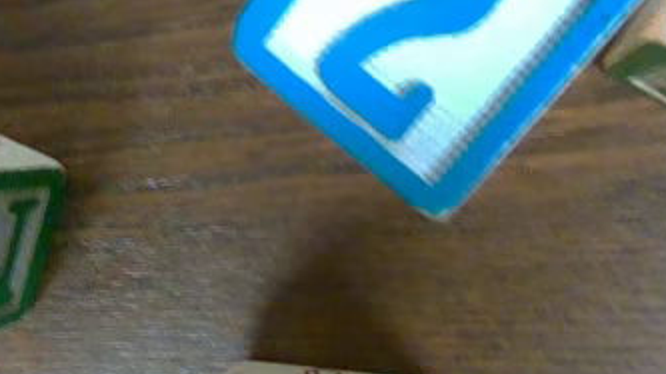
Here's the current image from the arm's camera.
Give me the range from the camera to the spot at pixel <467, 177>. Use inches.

~2.5in

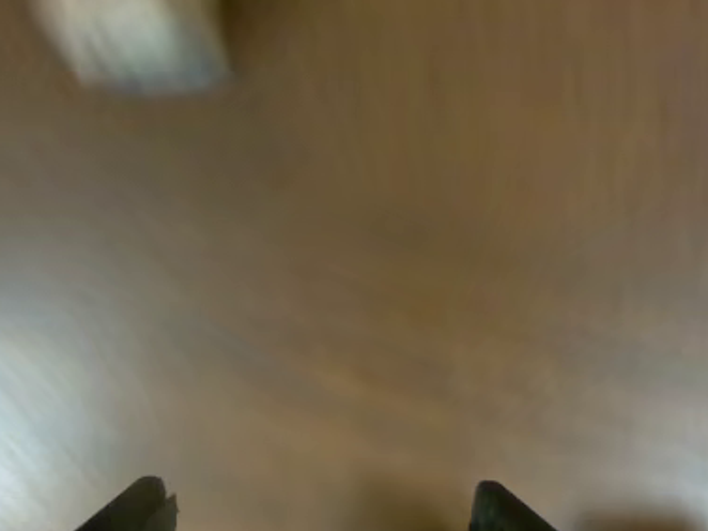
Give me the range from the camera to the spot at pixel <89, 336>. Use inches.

~7.1in

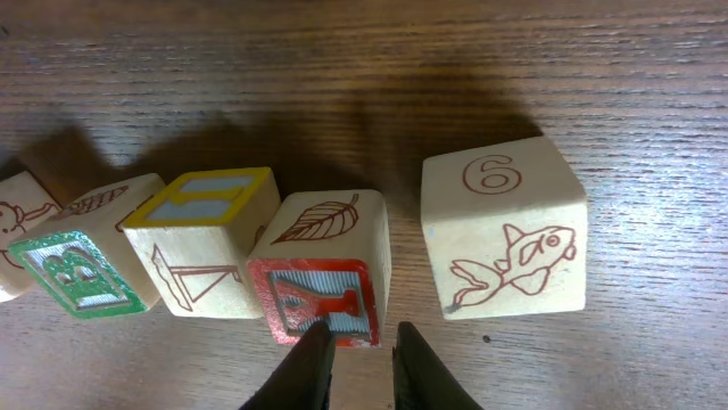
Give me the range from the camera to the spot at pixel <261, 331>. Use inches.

~5.9in

